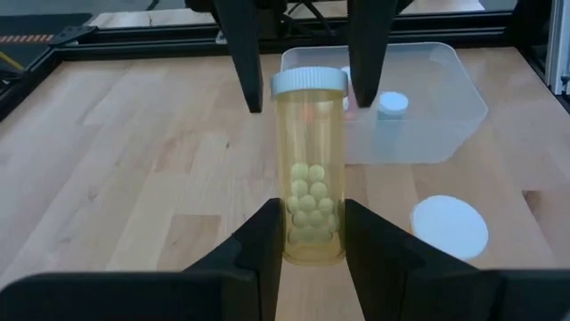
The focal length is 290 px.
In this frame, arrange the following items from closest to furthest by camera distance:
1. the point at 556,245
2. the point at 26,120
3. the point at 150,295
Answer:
1. the point at 150,295
2. the point at 556,245
3. the point at 26,120

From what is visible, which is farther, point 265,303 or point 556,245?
point 556,245

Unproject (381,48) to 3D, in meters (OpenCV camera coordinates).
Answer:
(0.029, -0.036, 0.089)

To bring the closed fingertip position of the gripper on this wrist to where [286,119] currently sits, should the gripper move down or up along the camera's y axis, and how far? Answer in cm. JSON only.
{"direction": "up", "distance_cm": 3.4}

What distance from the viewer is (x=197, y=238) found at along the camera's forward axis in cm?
26.3

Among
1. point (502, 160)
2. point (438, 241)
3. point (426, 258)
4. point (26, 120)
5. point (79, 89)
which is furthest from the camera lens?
point (79, 89)

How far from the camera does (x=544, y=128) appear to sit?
310mm

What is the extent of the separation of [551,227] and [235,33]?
0.983 ft

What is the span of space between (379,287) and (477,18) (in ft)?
1.66

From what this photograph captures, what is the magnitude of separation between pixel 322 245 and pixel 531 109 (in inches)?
14.46

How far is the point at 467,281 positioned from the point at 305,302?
0.658 feet

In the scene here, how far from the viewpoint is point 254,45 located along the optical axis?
0.09m

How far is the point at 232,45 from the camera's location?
0.296 feet

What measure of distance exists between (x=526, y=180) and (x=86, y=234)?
42.4 cm

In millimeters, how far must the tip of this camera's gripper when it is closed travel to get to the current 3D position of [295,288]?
143

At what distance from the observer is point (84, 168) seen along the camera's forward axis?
1.080ft

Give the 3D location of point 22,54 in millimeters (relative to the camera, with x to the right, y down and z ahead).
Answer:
(-2115, -866, 2285)

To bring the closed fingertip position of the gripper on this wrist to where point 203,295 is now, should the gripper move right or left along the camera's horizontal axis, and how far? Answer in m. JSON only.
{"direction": "left", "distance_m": 0.021}

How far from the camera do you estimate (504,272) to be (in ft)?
0.12

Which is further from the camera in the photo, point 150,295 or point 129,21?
point 129,21

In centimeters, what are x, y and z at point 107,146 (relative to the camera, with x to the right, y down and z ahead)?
(-21.9, -2.0, 34.8)

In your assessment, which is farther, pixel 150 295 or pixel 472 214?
pixel 472 214

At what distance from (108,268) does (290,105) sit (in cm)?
24.9

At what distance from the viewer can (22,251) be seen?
268 millimetres

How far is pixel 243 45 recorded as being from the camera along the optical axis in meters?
0.09

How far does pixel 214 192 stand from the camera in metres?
0.29

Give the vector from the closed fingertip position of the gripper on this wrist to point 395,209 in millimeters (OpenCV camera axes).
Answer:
(89, 24, 154)
